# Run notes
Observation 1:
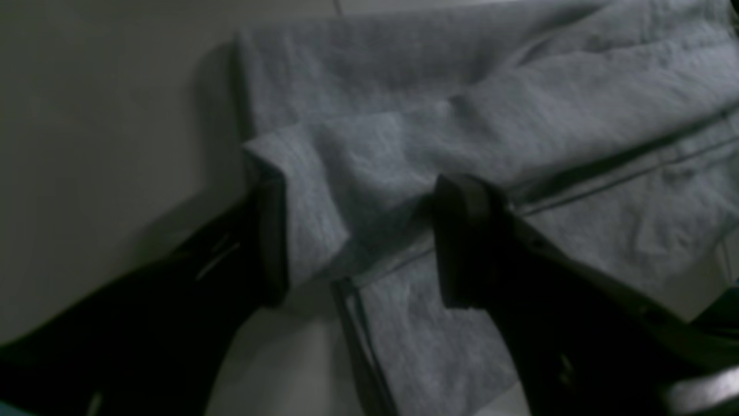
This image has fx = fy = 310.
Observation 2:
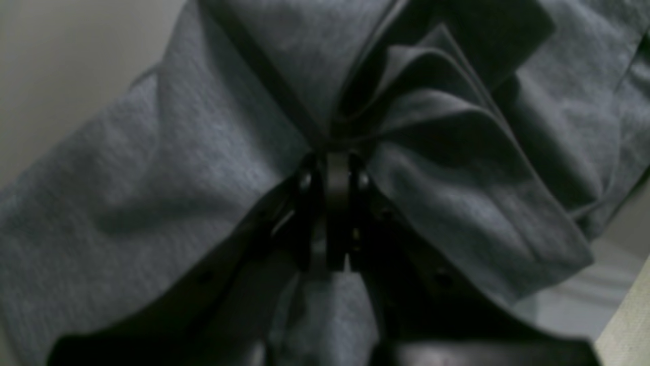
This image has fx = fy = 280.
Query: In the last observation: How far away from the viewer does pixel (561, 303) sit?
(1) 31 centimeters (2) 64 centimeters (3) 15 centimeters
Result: 3
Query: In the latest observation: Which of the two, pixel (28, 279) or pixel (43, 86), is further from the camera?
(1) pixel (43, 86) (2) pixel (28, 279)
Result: 1
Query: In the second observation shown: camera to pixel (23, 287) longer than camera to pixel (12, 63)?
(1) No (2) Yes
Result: 1
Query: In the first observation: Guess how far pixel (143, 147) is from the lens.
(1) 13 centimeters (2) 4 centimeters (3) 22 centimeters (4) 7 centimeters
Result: 1
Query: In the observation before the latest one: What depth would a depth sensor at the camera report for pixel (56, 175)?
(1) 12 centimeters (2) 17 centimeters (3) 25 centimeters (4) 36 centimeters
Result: 1
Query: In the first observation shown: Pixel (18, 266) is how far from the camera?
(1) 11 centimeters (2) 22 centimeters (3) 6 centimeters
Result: 1
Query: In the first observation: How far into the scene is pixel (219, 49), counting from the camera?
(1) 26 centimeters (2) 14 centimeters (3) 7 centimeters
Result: 2
